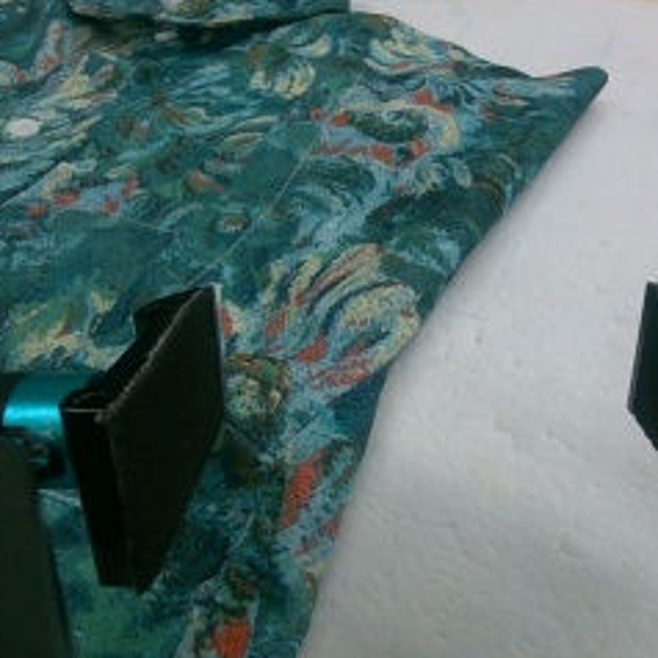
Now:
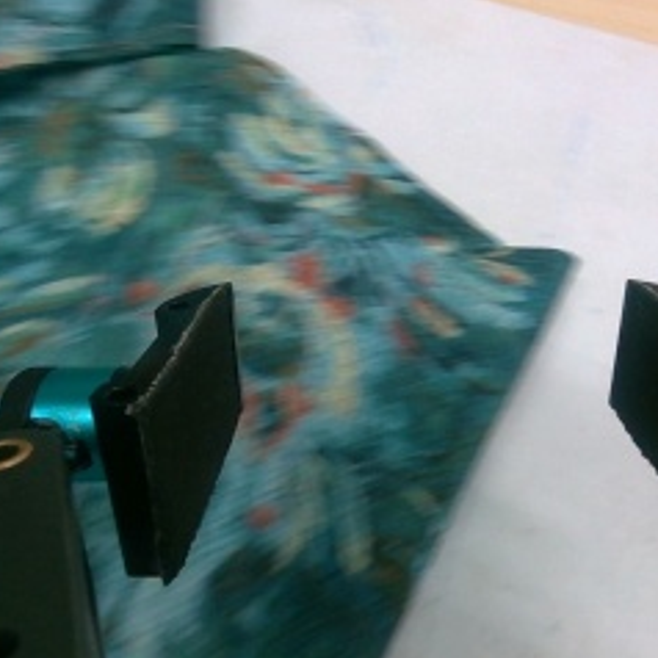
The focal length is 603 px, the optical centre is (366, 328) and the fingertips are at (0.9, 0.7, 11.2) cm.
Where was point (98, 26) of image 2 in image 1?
[279, 3]
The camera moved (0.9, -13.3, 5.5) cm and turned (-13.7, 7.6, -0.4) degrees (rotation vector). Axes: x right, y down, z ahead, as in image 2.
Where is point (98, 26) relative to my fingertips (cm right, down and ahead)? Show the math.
Same point in image 1: (279, 3)
Lens distortion: small
Corrected for the turn = (279, 3) rotated by (13.7, -7.6, 0.4) degrees = (173, -232)
Parallax in y = -232 - 26 = -258 px
Pixels from centre = -232 - 328 = -560 px
Depth = (focal length * move down - pixels from centre * move ahead) / parallax = (603 * (-13.3) - (-560) * 5.5) / (-258) = (-8019.9 - (-3080)) / (-258) = -4939.9 / (-258) = 19.1 cm
Right of the camera: about -8.6 cm
Down from the camera: about -9.7 cm
From the fingertips = (right, down, depth) - fingertips = (-8.6, -9.7, 19.1) - (0.9, 0.7, 11.2) = (-9.5, -10.4, 7.9) cm
Between the fingers? no
